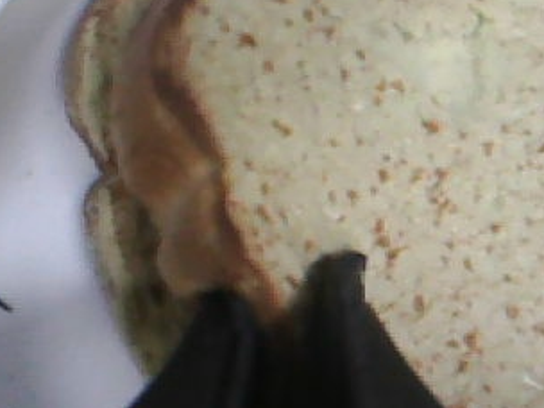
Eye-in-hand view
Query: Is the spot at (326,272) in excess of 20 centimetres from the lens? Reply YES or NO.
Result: NO
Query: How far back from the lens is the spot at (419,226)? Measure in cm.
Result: I'd estimate 12.8 centimetres.
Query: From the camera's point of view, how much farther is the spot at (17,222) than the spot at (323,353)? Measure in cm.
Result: By about 3.6 centimetres.
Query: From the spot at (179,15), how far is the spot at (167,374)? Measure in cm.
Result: That's roughly 5.1 centimetres.
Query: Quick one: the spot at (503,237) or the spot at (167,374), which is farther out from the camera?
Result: Looks like the spot at (503,237).
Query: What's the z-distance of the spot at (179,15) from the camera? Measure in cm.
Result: That's 12.2 centimetres.
